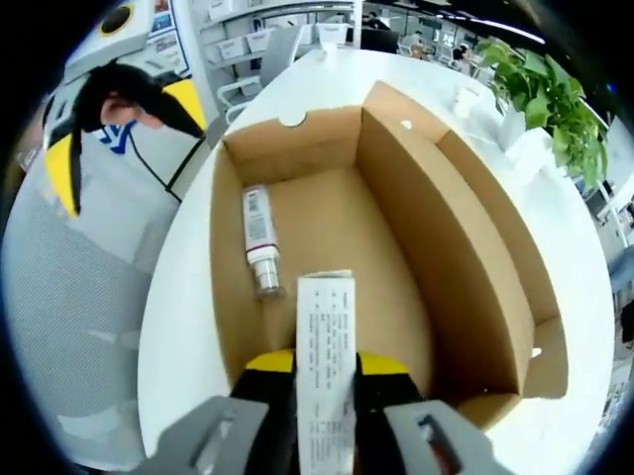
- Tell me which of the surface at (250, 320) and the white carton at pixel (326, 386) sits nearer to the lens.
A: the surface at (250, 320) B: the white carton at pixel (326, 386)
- B: the white carton at pixel (326, 386)
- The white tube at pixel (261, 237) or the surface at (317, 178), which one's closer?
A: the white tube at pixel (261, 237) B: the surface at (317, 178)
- A: the white tube at pixel (261, 237)
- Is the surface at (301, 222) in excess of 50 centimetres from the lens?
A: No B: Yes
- A: No
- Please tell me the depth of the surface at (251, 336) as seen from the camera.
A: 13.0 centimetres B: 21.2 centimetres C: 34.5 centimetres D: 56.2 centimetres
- A: 13.0 centimetres
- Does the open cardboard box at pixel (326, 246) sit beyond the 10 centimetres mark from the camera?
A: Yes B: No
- A: Yes
